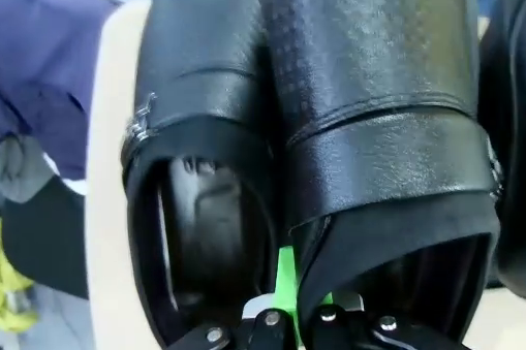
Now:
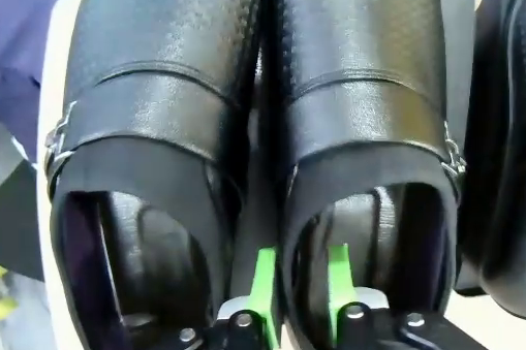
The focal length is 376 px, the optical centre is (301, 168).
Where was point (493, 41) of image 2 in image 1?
[498, 56]
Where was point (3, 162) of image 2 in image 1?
[34, 176]
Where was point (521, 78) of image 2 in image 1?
[522, 87]
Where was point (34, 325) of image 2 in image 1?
[55, 340]
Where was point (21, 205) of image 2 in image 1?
[50, 219]
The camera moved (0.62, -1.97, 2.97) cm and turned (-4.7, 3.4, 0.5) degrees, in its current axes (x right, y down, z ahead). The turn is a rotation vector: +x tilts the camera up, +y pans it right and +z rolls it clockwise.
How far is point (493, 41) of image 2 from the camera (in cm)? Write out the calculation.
Same point in image 1: (498, 56)
Lens distortion: too large to triangulate
Estimated depth ≈ 19.8 cm
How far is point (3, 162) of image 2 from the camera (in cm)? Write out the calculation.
Same point in image 1: (34, 176)
Lens distortion: too large to triangulate
Estimated depth ≈ 68.0 cm
